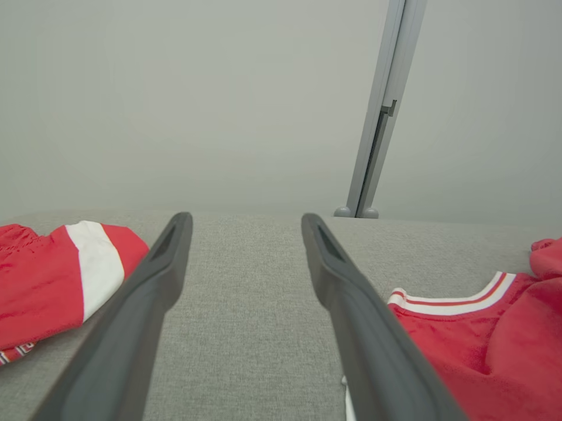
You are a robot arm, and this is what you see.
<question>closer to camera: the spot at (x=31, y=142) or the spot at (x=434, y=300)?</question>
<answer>the spot at (x=434, y=300)</answer>
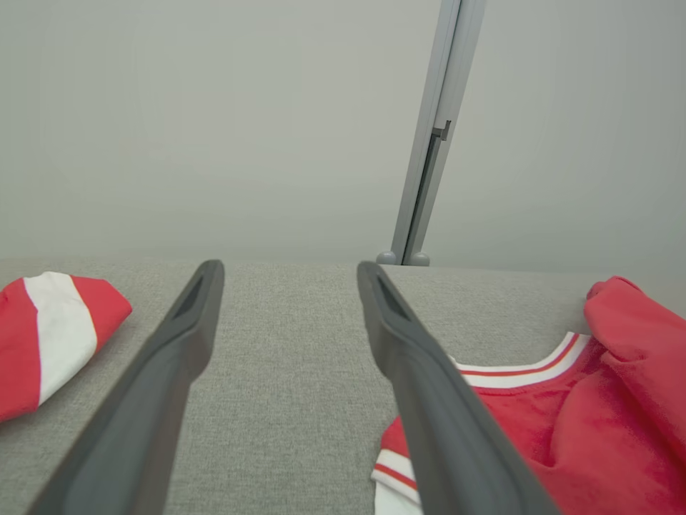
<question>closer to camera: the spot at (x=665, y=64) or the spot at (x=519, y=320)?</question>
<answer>the spot at (x=519, y=320)</answer>
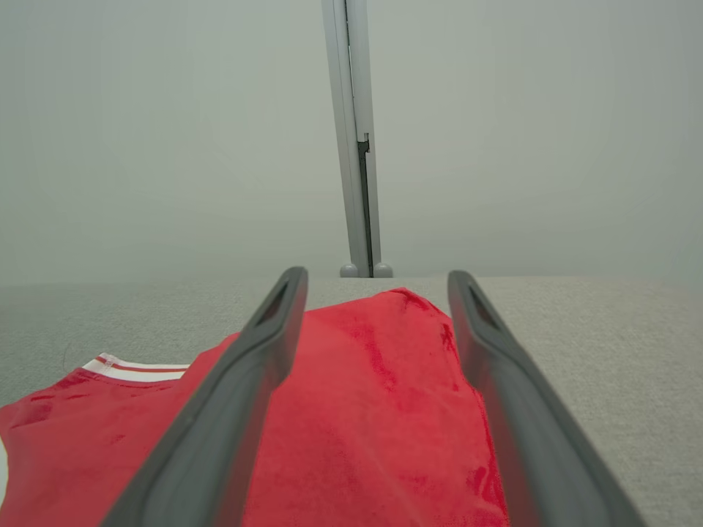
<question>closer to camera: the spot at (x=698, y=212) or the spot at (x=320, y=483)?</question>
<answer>the spot at (x=320, y=483)</answer>
